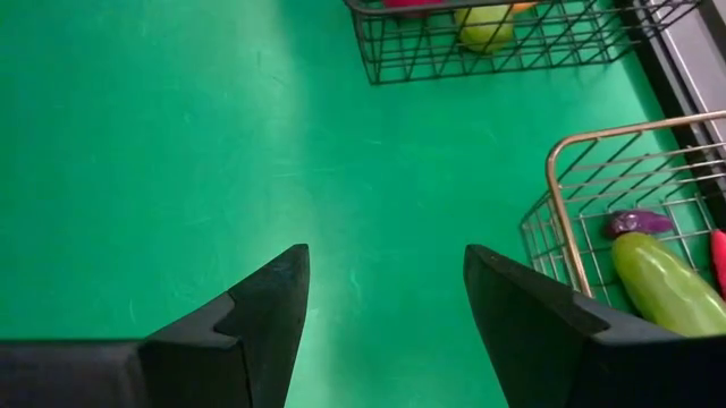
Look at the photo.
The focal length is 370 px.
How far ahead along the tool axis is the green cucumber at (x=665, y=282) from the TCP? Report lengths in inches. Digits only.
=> 4.8
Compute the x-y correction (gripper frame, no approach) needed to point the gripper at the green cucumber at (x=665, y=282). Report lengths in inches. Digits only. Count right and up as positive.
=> [7.9, -3.4]
